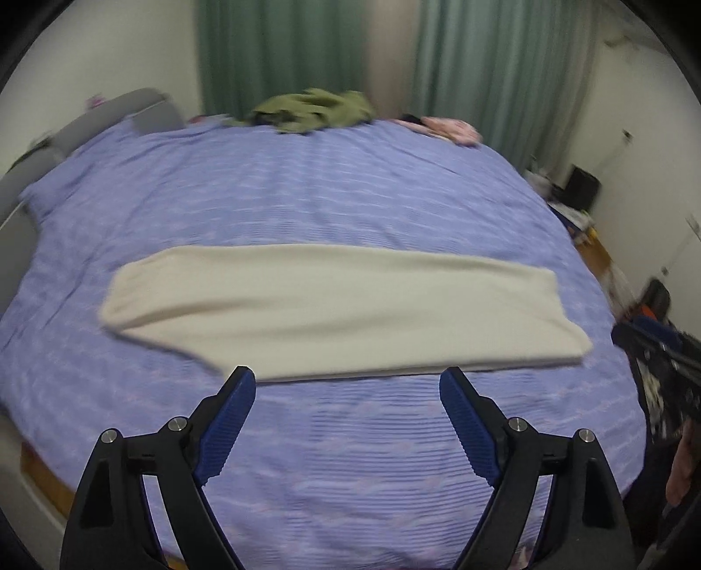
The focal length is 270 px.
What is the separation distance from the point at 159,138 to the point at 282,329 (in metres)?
1.116

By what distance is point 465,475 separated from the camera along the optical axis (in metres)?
0.270

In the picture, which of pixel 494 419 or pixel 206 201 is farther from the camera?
pixel 206 201

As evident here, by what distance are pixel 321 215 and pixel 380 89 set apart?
1789mm

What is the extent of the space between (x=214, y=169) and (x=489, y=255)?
33.51 inches

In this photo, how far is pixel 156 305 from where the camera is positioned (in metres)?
0.385

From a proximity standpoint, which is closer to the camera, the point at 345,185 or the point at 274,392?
the point at 274,392

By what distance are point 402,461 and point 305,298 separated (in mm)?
281

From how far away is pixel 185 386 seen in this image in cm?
33.7

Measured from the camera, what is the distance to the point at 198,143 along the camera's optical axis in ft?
3.145

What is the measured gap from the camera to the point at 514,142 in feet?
5.740

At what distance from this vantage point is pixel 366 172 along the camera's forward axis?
728 millimetres

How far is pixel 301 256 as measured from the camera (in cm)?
47.8

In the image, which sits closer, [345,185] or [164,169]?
[345,185]

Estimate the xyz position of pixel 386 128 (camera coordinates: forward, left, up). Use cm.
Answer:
(109.3, -18.5, 80.1)

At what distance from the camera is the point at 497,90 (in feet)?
4.714

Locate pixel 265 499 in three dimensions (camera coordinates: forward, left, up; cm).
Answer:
(25.1, 10.0, -24.7)
